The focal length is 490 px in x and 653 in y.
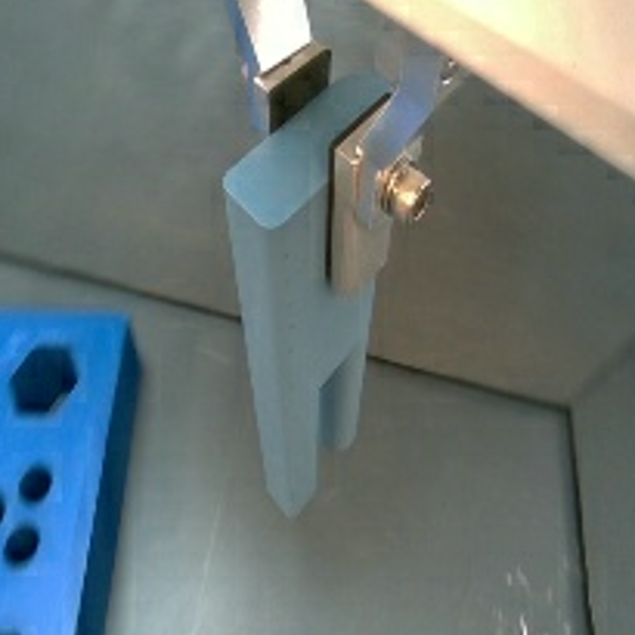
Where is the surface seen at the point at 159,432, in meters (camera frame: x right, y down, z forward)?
(-0.116, 0.063, 0.350)

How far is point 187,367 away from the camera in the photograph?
0.377m

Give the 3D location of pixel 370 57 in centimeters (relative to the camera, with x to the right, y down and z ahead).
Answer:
(3.8, -14.1, 35.3)

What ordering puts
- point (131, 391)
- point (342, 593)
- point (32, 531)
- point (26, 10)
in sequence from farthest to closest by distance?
point (26, 10), point (131, 391), point (342, 593), point (32, 531)

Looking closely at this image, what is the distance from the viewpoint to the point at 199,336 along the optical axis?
39.0cm

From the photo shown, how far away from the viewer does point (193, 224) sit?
0.383 metres

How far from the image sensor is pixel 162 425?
35.3 cm

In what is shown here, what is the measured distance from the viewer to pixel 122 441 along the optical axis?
1.064 feet

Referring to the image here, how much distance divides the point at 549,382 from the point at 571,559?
0.098 metres

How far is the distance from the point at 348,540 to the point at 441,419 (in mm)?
104

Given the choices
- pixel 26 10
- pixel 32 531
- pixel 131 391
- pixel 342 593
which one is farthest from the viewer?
pixel 26 10

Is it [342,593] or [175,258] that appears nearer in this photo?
[342,593]

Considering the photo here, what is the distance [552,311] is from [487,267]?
5.5 centimetres

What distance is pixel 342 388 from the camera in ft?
0.721

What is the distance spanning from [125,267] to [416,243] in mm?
235

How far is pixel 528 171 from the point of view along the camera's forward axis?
1.162 ft

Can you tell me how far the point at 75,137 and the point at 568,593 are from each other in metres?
0.442

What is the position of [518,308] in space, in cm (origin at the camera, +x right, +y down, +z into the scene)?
(15.2, -0.5, 37.1)

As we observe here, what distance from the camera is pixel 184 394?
14.39 inches

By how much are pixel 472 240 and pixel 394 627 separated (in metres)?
0.211

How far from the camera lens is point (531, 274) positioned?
36.6 cm

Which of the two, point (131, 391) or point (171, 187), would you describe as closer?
point (131, 391)

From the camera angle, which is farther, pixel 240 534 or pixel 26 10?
pixel 26 10
